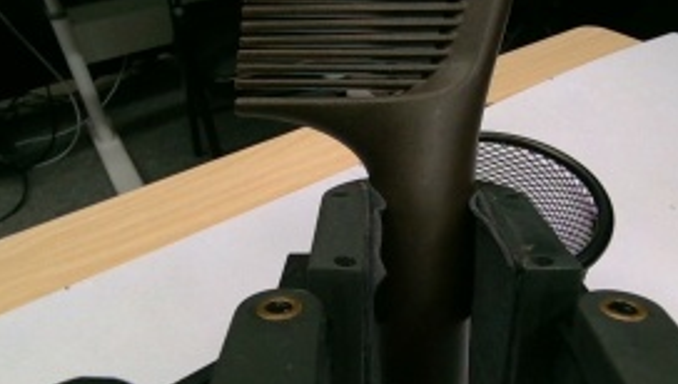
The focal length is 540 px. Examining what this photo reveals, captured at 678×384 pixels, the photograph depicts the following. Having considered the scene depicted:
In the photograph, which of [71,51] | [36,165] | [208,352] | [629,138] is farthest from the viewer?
[36,165]

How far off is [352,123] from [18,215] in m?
1.561

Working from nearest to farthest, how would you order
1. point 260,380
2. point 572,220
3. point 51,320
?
point 260,380 → point 572,220 → point 51,320

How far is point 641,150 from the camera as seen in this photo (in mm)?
383

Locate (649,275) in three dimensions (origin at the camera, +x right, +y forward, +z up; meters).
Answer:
(0.174, 0.287, -0.047)

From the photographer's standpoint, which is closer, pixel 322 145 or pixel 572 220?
pixel 572 220

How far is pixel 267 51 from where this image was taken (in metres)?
0.105

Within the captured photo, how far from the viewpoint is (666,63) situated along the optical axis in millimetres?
494

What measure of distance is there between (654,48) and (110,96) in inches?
65.15

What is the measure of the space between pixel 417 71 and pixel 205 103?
108.8 cm

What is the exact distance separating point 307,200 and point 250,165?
9.1 cm

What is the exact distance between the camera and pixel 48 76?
167.8 cm

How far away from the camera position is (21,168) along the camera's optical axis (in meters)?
1.578

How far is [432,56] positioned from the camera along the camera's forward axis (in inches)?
3.91

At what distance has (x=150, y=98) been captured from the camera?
1.883 m

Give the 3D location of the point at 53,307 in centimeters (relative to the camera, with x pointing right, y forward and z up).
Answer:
(-15.2, 29.8, -6.2)

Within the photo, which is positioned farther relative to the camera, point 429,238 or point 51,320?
point 51,320

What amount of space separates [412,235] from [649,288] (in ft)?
0.799

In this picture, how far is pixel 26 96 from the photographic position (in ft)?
5.694

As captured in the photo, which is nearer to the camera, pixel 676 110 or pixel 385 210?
pixel 385 210

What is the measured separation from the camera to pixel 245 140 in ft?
5.304

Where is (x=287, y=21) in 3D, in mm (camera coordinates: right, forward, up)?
(-9, 105, 32)

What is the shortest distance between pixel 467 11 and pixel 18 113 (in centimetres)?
195.3
